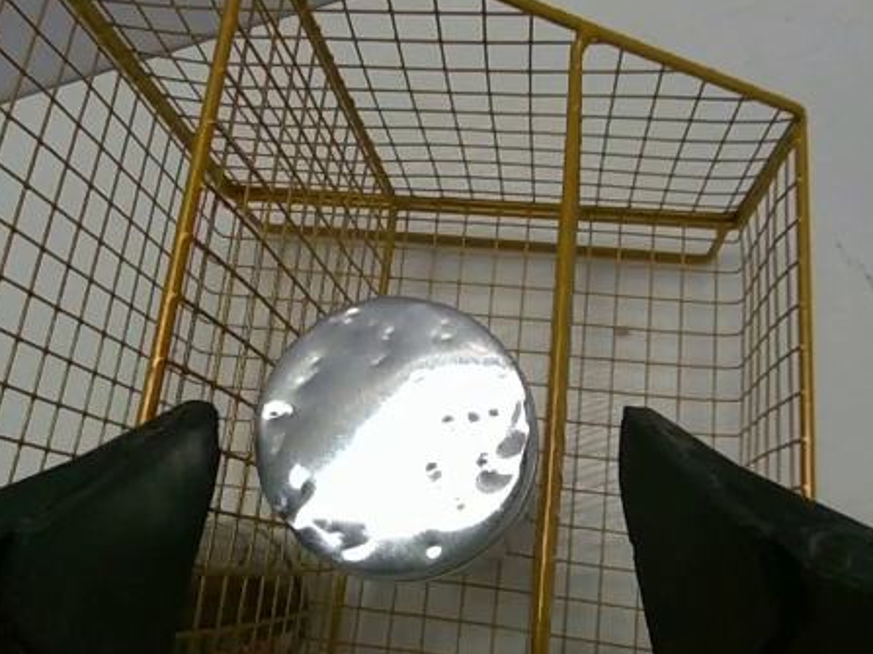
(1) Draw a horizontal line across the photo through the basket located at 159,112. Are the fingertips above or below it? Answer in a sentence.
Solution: In the photo, the fingertips are below the basket located at 159,112.
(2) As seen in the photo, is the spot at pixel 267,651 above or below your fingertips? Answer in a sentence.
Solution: In the photo, the spot at pixel 267,651 is below the fingertips.
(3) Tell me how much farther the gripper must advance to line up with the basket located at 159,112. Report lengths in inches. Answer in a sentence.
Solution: The approach-axis offset between the TCP and the basket located at 159,112 is 6.2 inches.
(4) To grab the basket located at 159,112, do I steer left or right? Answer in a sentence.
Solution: The side of the gripper that the basket located at 159,112 is on is the left.
